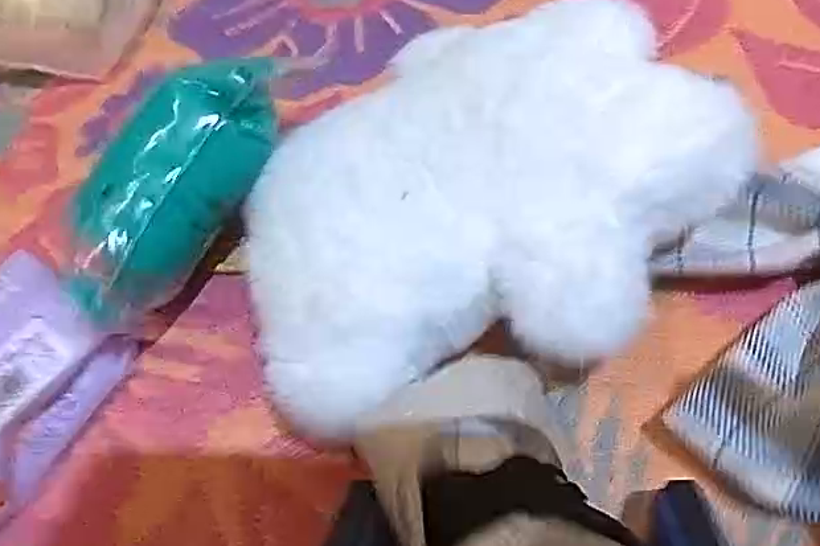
To widen the gap between the white plush toy and the green wrapped roll by nudging only the green wrapped roll, which side of the green wrapped roll do you touch, right or left, in the camera's view?
Answer:
right
Suppose the image were accidentally flipped horizontally. Would the white plush toy then show up to the left or right of the green wrapped roll?
Answer:
left
